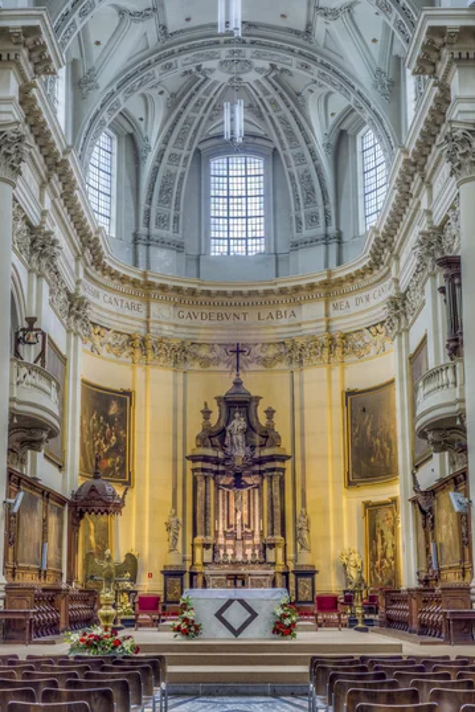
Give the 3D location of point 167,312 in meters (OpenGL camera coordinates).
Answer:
(-2.47, 1.52, -36.11)

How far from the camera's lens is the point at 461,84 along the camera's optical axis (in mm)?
21642

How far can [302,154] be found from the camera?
36808 mm

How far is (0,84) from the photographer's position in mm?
21776

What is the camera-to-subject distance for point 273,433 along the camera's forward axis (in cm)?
3407

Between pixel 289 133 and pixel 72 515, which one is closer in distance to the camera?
pixel 72 515

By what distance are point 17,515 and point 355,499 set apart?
13730 mm

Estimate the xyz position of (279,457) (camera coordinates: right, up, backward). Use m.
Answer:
(1.39, -3.32, -33.65)

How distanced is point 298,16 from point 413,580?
16.9m

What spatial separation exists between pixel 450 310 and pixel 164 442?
1546 cm

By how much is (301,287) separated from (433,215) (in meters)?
10.4

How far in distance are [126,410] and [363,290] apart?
8.93m

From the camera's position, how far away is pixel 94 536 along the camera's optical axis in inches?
1234

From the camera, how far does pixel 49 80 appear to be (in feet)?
88.1

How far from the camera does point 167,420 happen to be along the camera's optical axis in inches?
1382

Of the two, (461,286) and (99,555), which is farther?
(99,555)

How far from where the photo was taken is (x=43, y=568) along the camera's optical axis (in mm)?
25230

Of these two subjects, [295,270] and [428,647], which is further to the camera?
[295,270]

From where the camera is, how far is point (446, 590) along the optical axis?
1932 centimetres

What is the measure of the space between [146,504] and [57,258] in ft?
31.4

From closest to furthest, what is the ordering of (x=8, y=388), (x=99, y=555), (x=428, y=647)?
(x=428, y=647), (x=8, y=388), (x=99, y=555)

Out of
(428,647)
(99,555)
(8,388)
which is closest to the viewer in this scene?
(428,647)

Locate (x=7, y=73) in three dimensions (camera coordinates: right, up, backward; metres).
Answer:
(-4.93, 6.05, -21.85)
